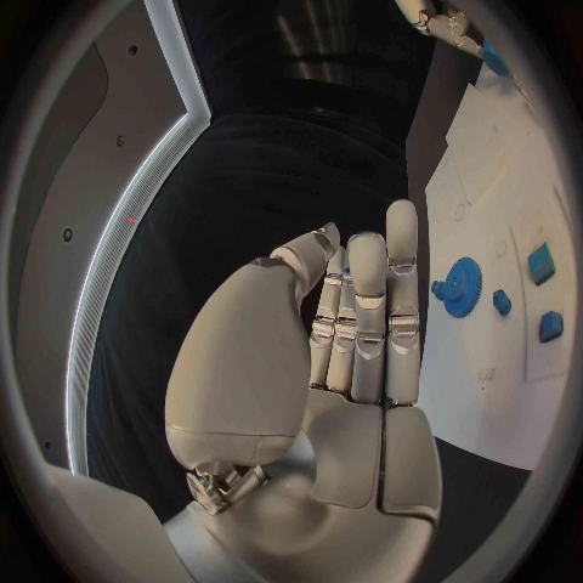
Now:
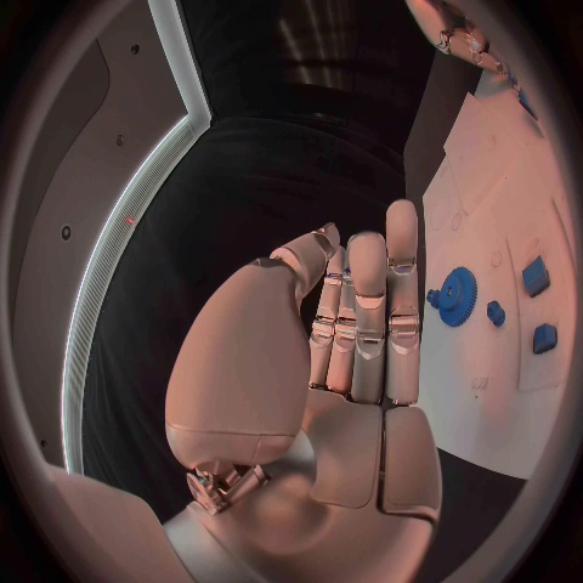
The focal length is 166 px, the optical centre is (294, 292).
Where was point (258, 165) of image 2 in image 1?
[258, 162]
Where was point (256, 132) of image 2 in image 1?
[257, 129]
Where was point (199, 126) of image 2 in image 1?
[199, 125]
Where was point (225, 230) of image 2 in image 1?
[227, 227]
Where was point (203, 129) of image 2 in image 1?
[203, 127]
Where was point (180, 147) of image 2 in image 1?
[180, 146]
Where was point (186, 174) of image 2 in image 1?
[187, 172]
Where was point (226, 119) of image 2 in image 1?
[226, 117]
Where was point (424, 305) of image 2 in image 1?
[428, 297]
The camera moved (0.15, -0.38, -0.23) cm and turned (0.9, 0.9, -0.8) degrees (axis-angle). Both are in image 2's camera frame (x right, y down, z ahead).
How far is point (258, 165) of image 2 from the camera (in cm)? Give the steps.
Same point in image 1: (258, 162)
Lens distortion: too large to triangulate
Estimated depth ≈ 80.9 cm
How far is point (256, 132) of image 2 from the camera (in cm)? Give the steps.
Same point in image 1: (257, 129)
Lens distortion: too large to triangulate
Estimated depth ≈ 91.2 cm
